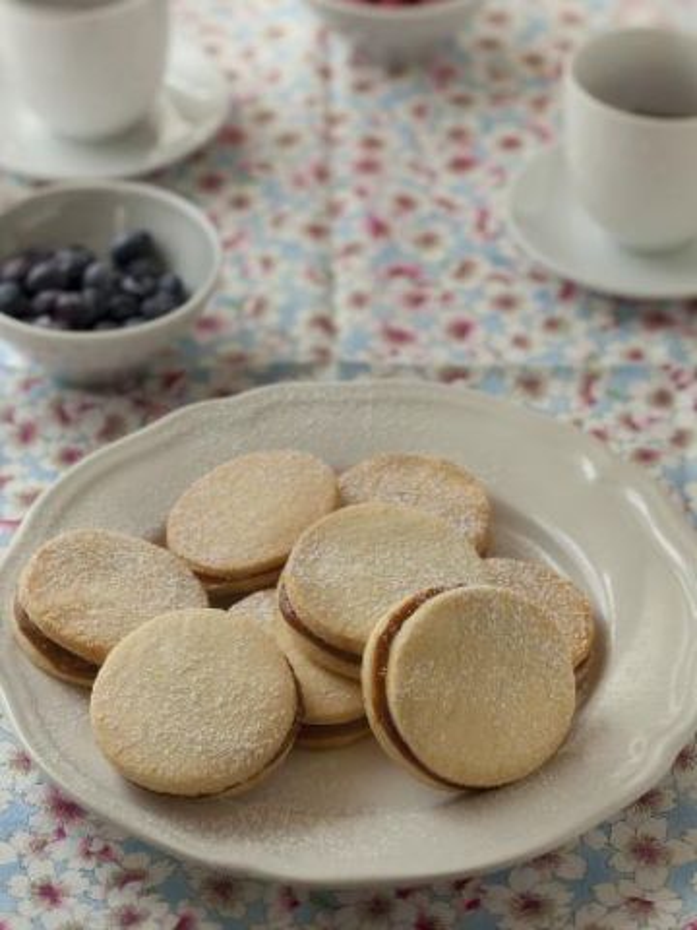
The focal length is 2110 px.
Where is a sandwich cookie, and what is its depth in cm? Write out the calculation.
Location: (469, 686)
Edge pixels: (364, 659), (572, 713)
Apparent span = √((572 - 364)² + (713 - 659)²) = 215 px
Actual span ≈ 6.0 cm
Distance = focal length × actual span / apparent span = 2110 × 6.0 / 215 = 58.9 cm
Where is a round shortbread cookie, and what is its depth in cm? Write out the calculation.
Location: (196, 704)
Edge pixels: (90, 710), (299, 698)
Apparent span = √((299 - 90)² + (710 - 698)²) = 209 px
Actual span ≈ 6.0 cm
Distance = focal length × actual span / apparent span = 2110 × 6.0 / 209 = 60.6 cm
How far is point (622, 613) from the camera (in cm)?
65.9
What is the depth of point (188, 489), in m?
0.689
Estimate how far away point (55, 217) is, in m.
0.814
